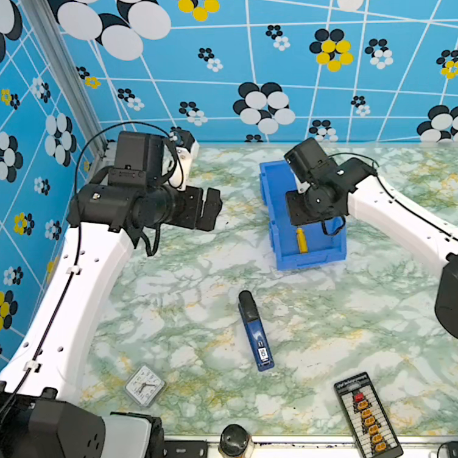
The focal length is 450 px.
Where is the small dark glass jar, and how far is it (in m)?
(235, 442), 0.678 m
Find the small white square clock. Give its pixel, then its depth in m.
(144, 385), 0.815 m
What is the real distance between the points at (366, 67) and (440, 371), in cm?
68.8
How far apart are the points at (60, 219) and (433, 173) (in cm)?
94.1
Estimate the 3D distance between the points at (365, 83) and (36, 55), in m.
0.756
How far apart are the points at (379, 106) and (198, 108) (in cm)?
47.4
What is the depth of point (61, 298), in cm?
44.9
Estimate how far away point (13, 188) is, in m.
0.915
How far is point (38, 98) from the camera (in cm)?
98.8
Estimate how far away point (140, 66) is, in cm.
107.4
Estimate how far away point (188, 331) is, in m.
0.906
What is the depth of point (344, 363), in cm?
86.5
